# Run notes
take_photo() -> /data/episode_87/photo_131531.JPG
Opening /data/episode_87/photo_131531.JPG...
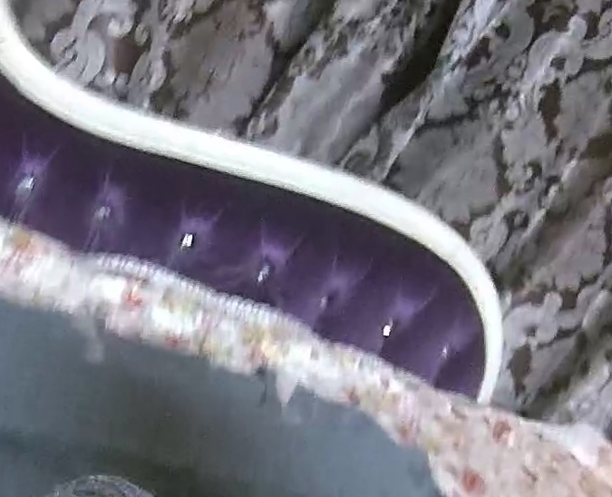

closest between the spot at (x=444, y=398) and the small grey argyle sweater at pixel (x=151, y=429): The small grey argyle sweater at pixel (x=151, y=429)
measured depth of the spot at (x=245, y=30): 71.2 centimeters
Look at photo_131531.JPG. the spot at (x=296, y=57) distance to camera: 73.0 centimeters
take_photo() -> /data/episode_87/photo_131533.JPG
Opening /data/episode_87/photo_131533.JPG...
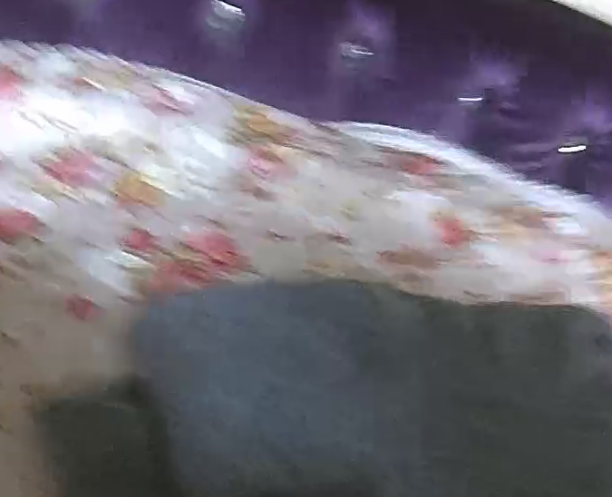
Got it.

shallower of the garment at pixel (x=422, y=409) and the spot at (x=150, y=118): The garment at pixel (x=422, y=409)
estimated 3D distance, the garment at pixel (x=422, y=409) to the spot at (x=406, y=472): 2.3 centimeters
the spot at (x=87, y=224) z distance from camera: 24.5 centimeters
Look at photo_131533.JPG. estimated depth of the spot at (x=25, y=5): 35.4 centimeters
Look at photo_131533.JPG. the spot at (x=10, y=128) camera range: 27.1 centimeters
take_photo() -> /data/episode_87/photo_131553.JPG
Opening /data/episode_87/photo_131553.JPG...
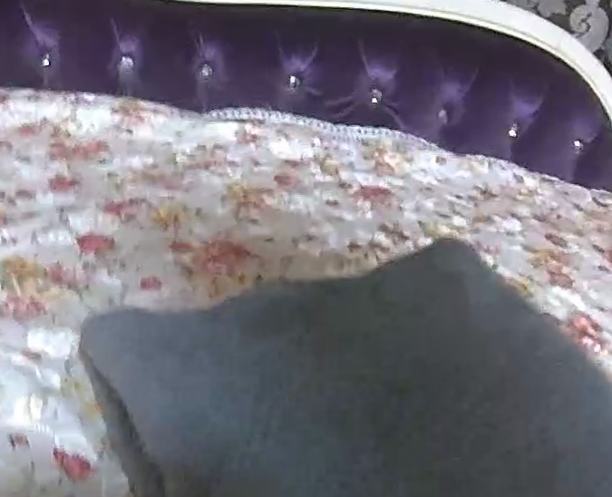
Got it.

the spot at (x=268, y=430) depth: 19.6 centimeters
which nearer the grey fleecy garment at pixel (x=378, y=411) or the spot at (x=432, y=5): The grey fleecy garment at pixel (x=378, y=411)
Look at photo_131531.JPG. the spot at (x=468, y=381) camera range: 87.3 centimeters
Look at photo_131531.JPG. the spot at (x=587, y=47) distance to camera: 78.1 centimeters
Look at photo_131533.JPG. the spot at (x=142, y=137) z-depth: 29.5 centimeters
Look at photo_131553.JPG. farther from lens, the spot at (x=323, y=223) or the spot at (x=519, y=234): The spot at (x=519, y=234)
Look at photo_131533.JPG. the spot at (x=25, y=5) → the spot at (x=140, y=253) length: 20.8 centimeters
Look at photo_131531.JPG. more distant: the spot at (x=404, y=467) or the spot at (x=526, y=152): The spot at (x=526, y=152)
